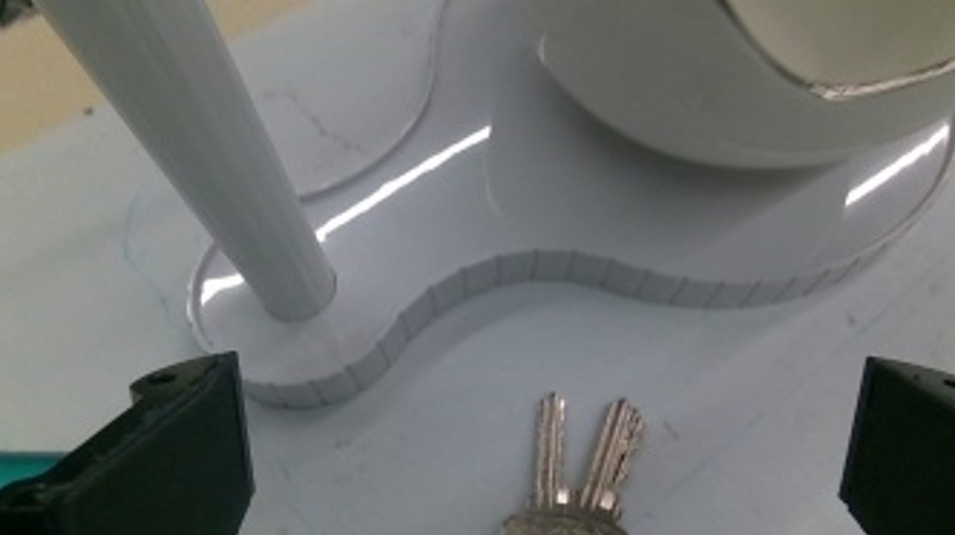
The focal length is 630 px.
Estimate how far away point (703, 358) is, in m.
0.18
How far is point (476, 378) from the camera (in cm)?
17.3
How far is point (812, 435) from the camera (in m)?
0.17
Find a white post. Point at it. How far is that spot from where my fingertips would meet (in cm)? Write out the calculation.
Where the fingertips would meet: at (536, 386), depth ≈ 11.4 cm
White post: at (145, 44), depth ≈ 8.8 cm
Ahead = object depth − fingertip depth = 8.8 − 11.4 = -2.6 cm
Right of the fingertips ≈ -5.7 cm
Down from the fingertips ≈ -5.0 cm
Total distance = √(ahead² + right² + down²) = √((-2.6)² + (-5.7)² + (-5.0)²) = 8.0 cm
